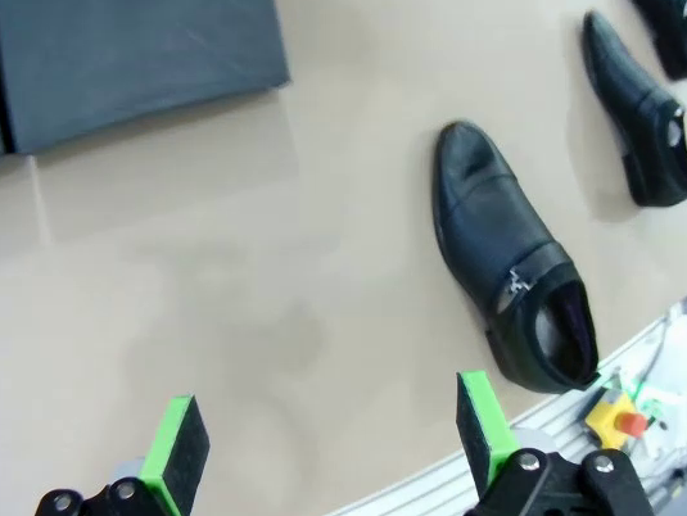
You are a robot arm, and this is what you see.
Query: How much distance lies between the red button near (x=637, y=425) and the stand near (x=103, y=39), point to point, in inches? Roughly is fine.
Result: They're about 32 in apart.
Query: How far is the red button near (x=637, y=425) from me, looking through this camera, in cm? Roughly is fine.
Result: The depth is 58 cm.
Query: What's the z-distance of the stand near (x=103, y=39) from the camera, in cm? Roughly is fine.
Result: Its depth is about 28 cm.
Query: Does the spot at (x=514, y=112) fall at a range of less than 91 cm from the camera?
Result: Yes
